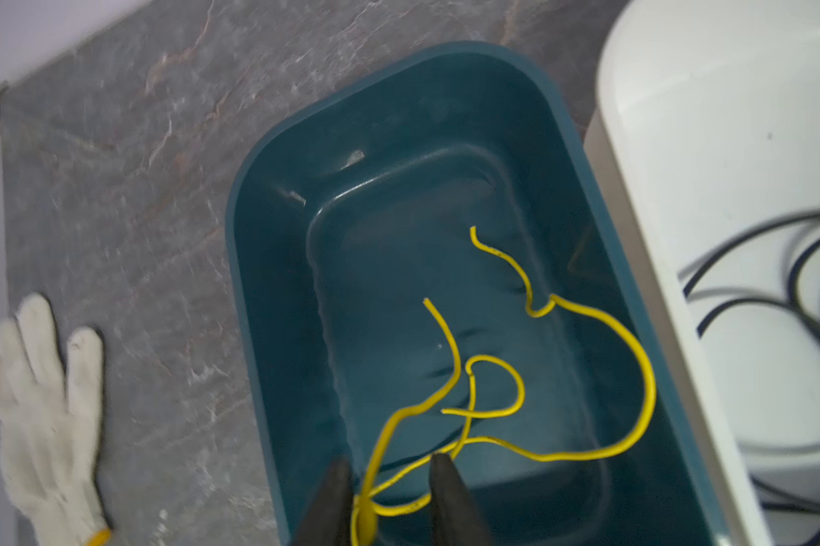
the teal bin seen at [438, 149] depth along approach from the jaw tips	0.155 m
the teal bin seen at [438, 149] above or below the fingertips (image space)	above
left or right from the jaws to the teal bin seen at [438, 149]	right
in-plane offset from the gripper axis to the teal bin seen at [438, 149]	right 0.036 m, up 0.068 m
